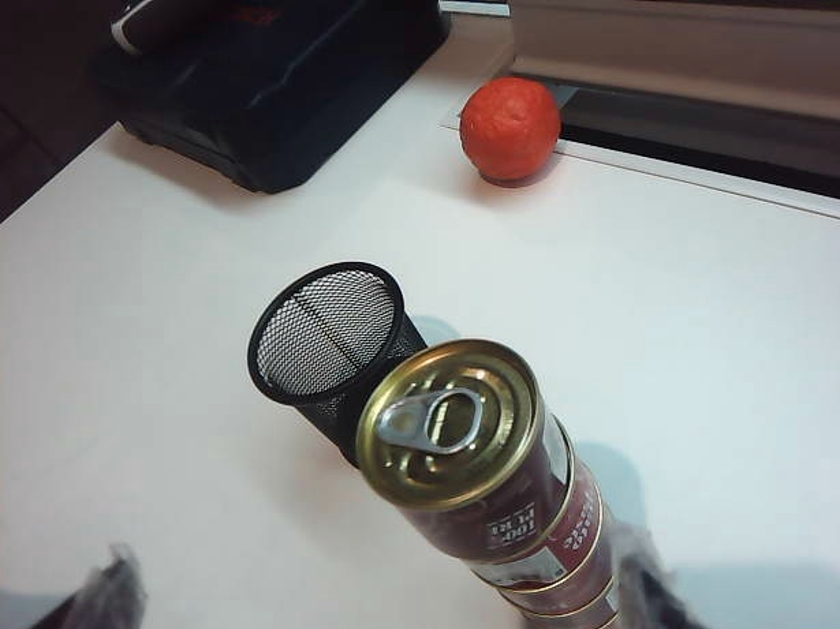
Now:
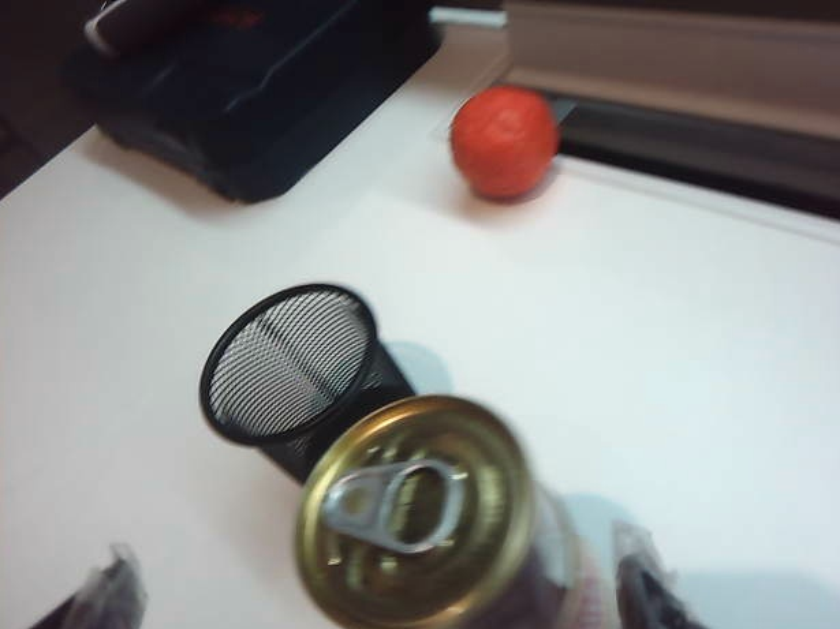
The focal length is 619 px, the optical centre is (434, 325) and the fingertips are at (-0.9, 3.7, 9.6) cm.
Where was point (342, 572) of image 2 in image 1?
[393, 471]
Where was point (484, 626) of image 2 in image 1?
[503, 500]
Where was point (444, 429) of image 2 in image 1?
[470, 365]
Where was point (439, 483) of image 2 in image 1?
[467, 404]
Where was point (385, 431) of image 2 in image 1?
[424, 369]
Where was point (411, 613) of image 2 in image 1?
[447, 493]
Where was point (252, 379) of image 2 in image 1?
[291, 350]
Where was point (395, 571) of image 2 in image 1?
[434, 467]
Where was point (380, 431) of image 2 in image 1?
[420, 370]
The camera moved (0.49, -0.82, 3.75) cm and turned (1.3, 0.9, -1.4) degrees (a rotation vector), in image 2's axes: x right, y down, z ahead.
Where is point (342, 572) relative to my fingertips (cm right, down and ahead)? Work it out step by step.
Same point in image 1: (393, 471)
Lens distortion: small
Corrected for the turn = (393, 471) rotated by (-1.3, -0.9, 1.4) degrees = (379, 485)
Shift in y = 485 - 572 = -87 px
Pixels from centre = 485 - 325 = 160 px
Depth = (focal length × move down - pixels from centre × move ahead) / shift = (619 × (-0.82) - 160 × 3.75) / (-87) = (-507.58 - 600) / (-87) = -1107.58 / (-87) = 12.7 cm
Right of the camera = (x - centre x) × depth / focal length = (342 - 434) × 12.7 / 619 = -1.9 cm
Down from the camera = (y - centre y) × depth / focal length = (572 - 325) × 12.7 / 619 = 5.1 cm
From the fingertips = (right, down, depth) - fingertips = (-1.9, 5.1, 12.7) - (-0.9, 3.7, 9.6) = (-1.0, 1.4, 3.1) cm
Would closing now pinch that exact spot? no
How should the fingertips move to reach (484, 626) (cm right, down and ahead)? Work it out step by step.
Same point in image 1: (503, 500)
Lens distortion: small
Corrected for the turn = (503, 500) rotated by (-1.3, -0.9, 1.4) degrees = (489, 517)
Shift in y = 517 - 626 = -109 px
Pixels from centre = 517 - 325 = 192 px
Depth = (focal length × move down - pixels from centre × move ahead) / shift = (619 × (-0.82) - 192 × 3.75) / (-109) = (-507.58 - 720) / (-109) = -1227.58 / (-109) = 11.3 cm
Right of the camera = (x - centre x) × depth / focal length = (484 - 434) × 11.3 / 619 = 0.9 cm
Down from the camera = (y - centre y) × depth / focal length = (626 - 325) × 11.3 / 619 = 5.5 cm
From the fingertips = (right, down, depth) - fingertips = (0.9, 5.5, 11.3) - (-0.9, 3.7, 9.6) = (1.8, 1.8, 1.7) cm
Would closing now pinch that exact spot? no
